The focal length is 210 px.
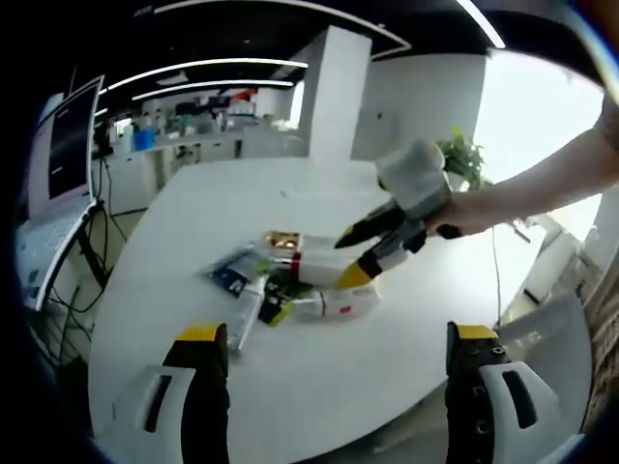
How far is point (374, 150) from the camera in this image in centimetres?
312.3

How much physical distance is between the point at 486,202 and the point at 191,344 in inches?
11.18

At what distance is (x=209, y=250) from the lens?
1.108 ft

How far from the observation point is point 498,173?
1.65 meters

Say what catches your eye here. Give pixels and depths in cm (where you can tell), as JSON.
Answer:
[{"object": "plant", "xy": [455, 150], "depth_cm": 83.4}, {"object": "stand", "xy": [92, 257]}, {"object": "white round table", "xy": [184, 213], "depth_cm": 43.7}]

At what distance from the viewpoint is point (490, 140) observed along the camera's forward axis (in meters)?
1.61

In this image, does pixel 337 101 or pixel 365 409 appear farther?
pixel 337 101

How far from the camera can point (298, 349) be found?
0.22 m

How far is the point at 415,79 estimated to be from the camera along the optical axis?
2.10 meters

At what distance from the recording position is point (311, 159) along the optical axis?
3.738 feet

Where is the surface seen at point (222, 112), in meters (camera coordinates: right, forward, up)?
(-2.584, 3.811, 3.049)

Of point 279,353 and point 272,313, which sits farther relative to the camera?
point 272,313

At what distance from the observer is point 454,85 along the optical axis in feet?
5.57

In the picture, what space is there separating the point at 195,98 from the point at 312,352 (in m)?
5.62

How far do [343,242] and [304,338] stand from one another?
151 millimetres

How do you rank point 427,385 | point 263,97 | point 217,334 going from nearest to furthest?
point 217,334
point 427,385
point 263,97

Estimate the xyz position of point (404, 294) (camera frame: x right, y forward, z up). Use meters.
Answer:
(0.126, 0.317, -0.094)

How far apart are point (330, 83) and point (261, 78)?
11.003ft
